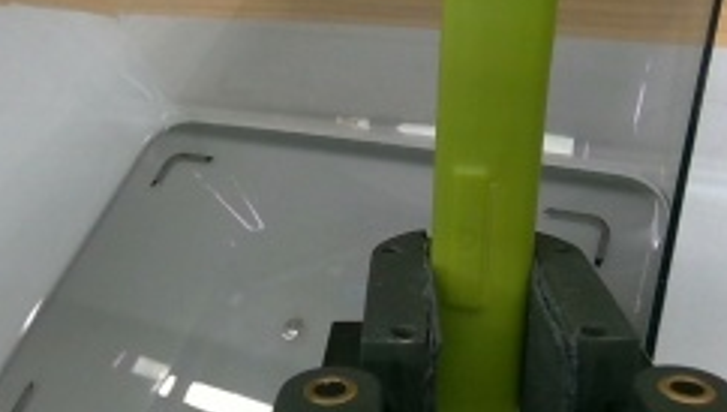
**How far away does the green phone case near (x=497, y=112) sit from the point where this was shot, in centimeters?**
7.1 centimeters

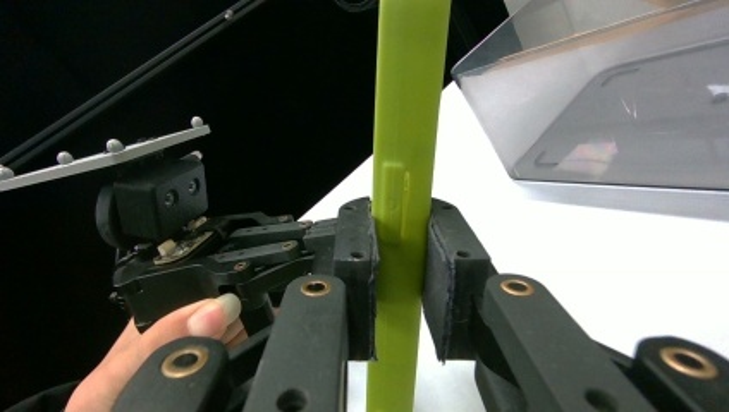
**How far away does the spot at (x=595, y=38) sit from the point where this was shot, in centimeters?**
17.5 centimeters

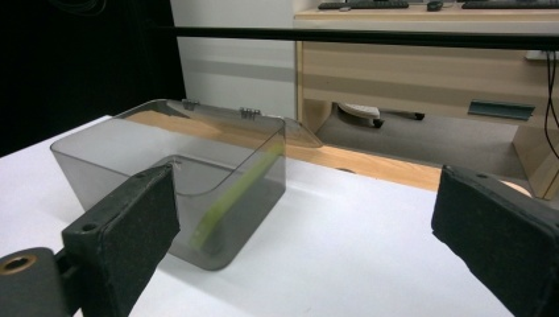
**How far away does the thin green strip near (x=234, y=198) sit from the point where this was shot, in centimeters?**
26.9 centimeters

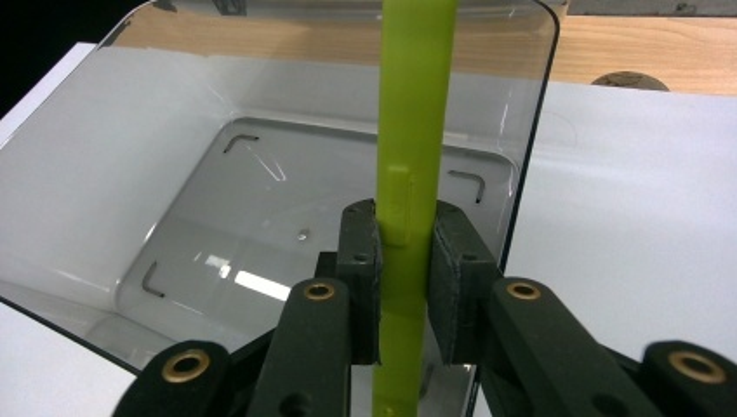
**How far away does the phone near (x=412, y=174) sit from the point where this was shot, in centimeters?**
8.5 centimeters

